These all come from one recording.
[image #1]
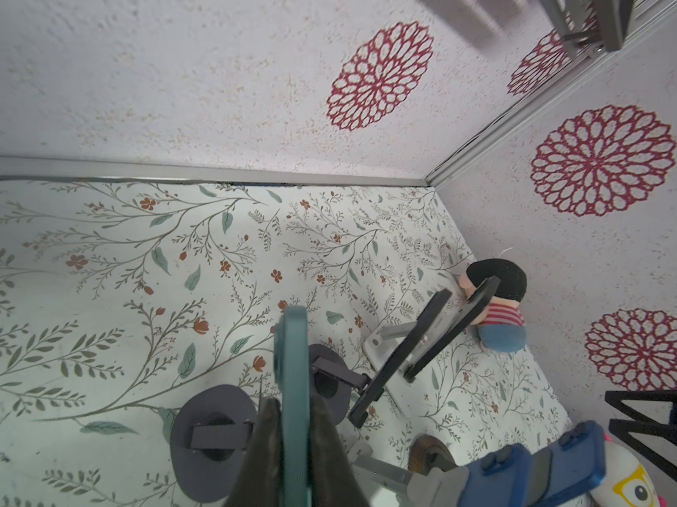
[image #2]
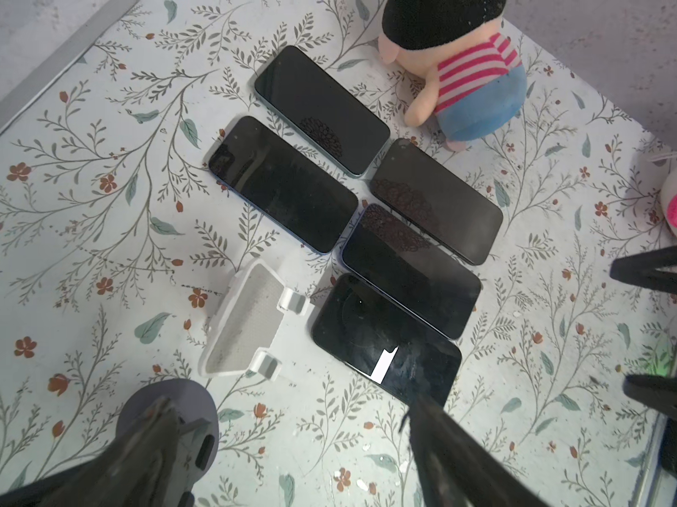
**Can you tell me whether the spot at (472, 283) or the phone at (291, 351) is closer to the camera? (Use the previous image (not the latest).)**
the phone at (291, 351)

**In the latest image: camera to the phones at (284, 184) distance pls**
27.8 centimetres

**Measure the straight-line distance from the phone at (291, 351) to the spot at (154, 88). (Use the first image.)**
32.7 centimetres

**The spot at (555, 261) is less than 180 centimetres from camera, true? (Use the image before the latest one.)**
yes

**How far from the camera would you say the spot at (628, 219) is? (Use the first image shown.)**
65.8 centimetres

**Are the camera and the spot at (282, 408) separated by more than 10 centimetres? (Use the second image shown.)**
yes

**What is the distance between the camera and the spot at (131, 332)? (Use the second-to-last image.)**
23.8 centimetres

